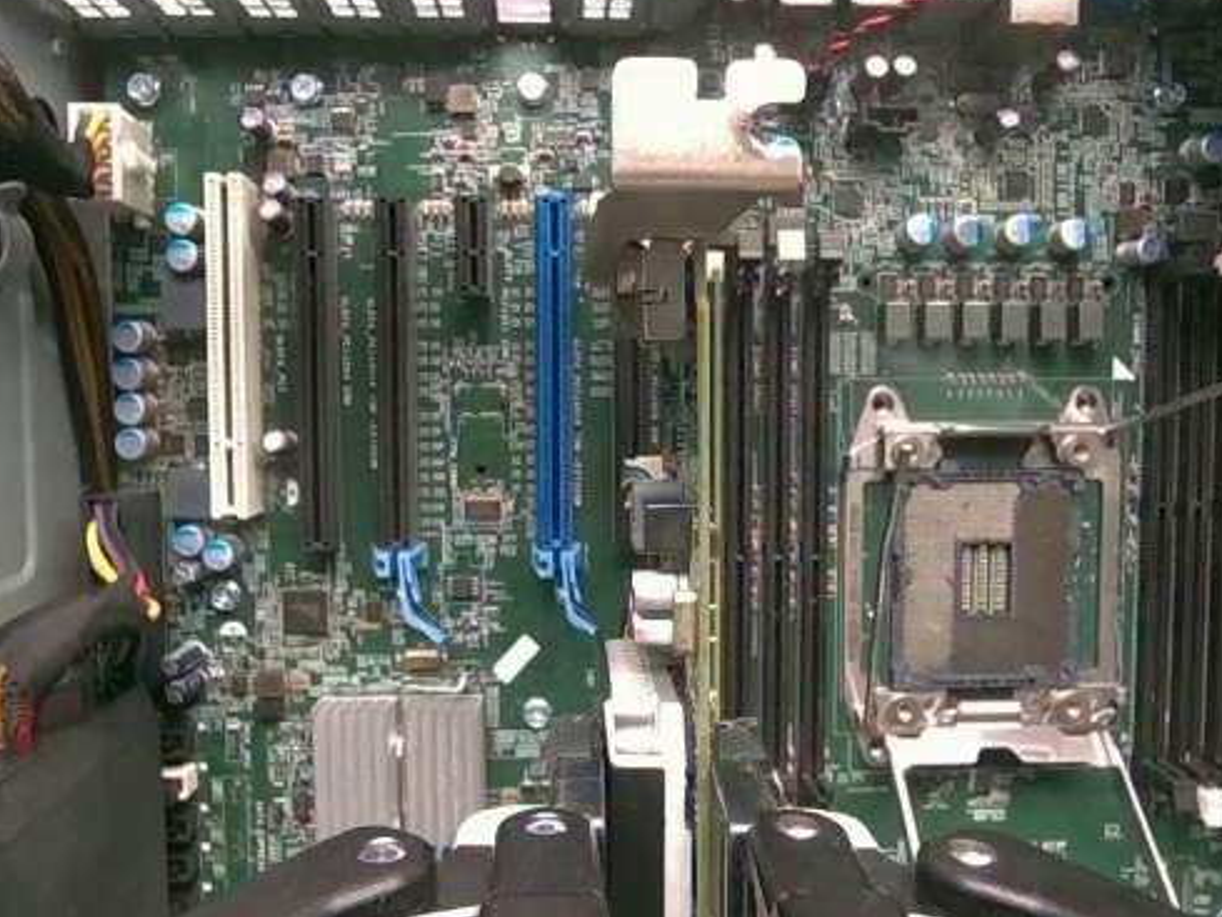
Question: What's the minimum gripper opening that fits around the square processor socket?
A. 0.026 m
B. 0.049 m
Answer: B

Question: What is the depth value of the motherboard at (416, 443)?
A. 0.257 m
B. 0.147 m
Answer: A

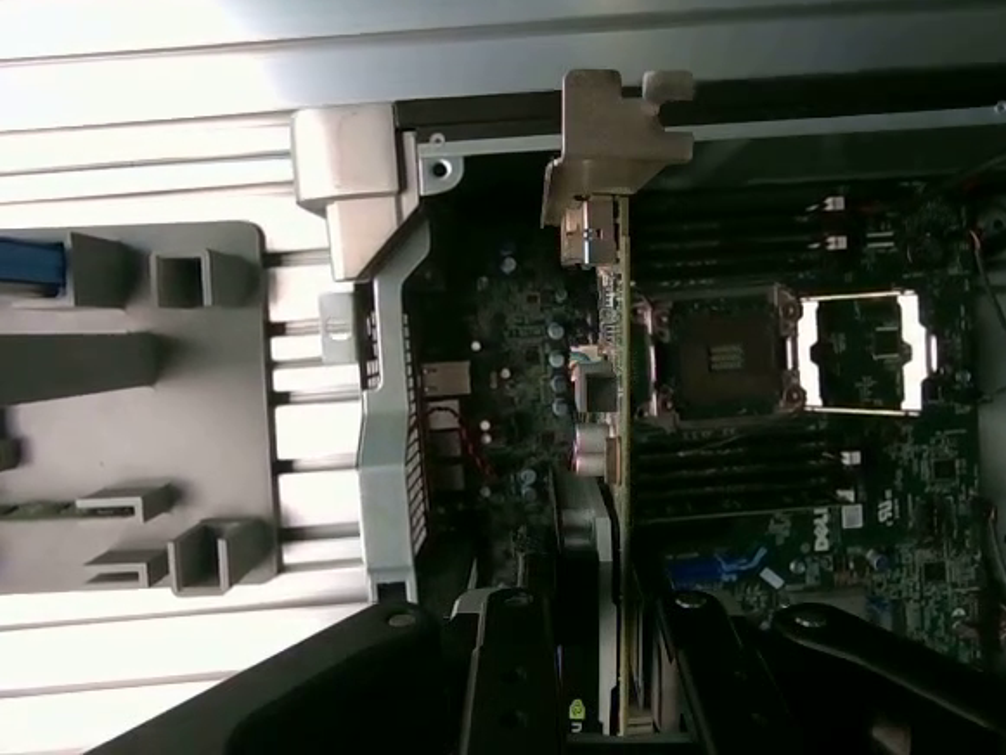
Question: What's the minimum gripper opening that fits around the CPU socket at (721, 348)?
A. 0.056 m
B. 0.080 m
C. 0.114 m
Answer: B

Question: What is the depth value of the CPU socket at (721, 348)?
A. 0.374 m
B. 0.197 m
Answer: A

